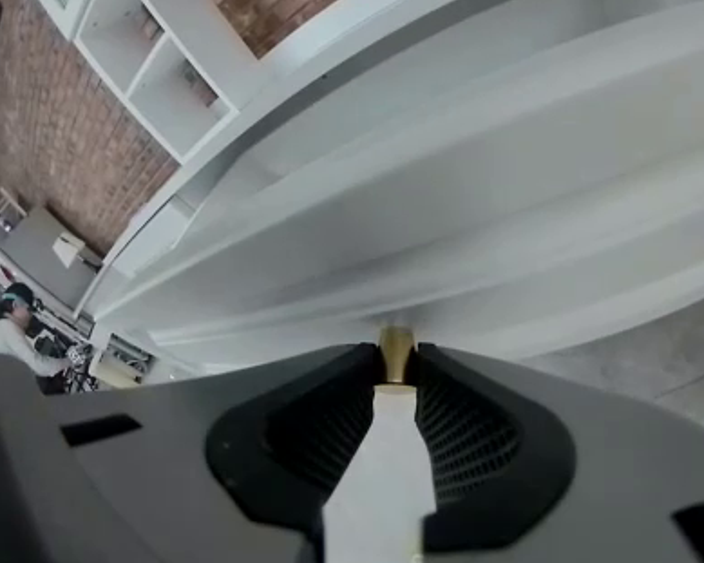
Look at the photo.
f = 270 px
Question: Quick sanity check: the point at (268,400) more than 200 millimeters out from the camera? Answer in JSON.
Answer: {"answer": false}

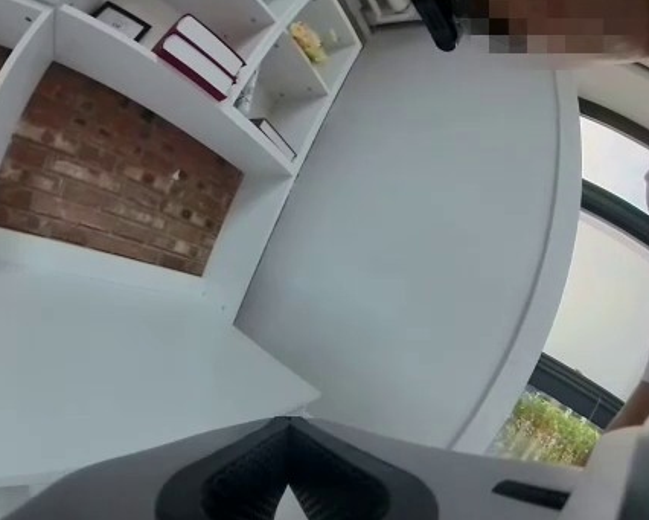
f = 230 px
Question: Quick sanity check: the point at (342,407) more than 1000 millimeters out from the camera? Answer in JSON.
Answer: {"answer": false}

